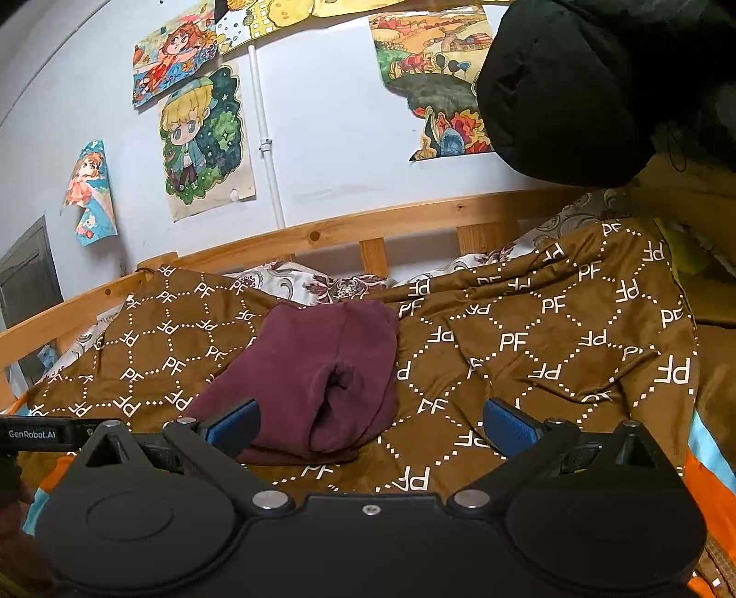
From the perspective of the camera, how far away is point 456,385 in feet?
1.200

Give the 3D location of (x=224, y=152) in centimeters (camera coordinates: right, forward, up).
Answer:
(-34.6, 68.5, 38.5)

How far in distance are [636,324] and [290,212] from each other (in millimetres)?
678

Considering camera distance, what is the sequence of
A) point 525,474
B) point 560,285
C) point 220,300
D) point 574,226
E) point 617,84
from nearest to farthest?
point 525,474 < point 617,84 < point 560,285 < point 574,226 < point 220,300

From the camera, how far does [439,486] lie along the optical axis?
24.9 centimetres

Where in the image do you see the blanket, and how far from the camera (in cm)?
(529, 341), 36.8 cm

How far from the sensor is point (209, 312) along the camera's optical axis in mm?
553

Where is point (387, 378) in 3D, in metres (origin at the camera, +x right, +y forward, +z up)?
(0.016, 0.366, -0.066)

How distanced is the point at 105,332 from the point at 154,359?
0.387 feet

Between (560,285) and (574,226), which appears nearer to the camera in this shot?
(560,285)

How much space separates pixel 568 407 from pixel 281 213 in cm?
67.1

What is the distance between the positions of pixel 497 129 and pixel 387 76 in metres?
0.345

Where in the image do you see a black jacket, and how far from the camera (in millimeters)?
(598, 83), 254 millimeters

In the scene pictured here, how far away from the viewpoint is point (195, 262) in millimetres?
715

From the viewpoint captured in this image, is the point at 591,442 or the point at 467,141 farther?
the point at 467,141

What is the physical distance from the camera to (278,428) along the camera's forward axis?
295 millimetres

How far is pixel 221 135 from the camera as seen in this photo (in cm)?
67.3

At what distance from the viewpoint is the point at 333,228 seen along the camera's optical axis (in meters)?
0.652

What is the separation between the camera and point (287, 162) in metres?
0.685
